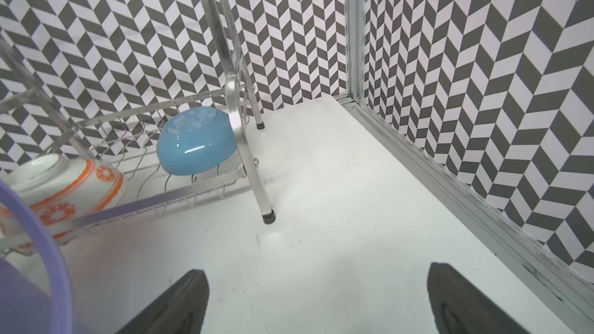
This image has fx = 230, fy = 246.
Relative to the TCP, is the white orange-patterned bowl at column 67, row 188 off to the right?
no
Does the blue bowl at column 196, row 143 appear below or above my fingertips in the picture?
In the picture, the blue bowl at column 196, row 143 is above the fingertips.
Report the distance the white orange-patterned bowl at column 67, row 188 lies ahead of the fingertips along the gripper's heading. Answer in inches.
About 5.0 in, forward only.
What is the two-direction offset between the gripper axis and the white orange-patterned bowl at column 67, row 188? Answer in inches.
It's 9.8 in to the left and 2.1 in down in the gripper's frame.
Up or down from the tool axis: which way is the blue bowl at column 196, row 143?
For pointing at the blue bowl at column 196, row 143, the required vertical shift in the tool frame is down.
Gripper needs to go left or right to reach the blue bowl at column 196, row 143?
Left.
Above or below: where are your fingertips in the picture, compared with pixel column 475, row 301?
The fingertips appear above pixel column 475, row 301 in the picture.
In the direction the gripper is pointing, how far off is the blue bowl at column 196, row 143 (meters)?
Roughly 0.195 m ahead of the tips.
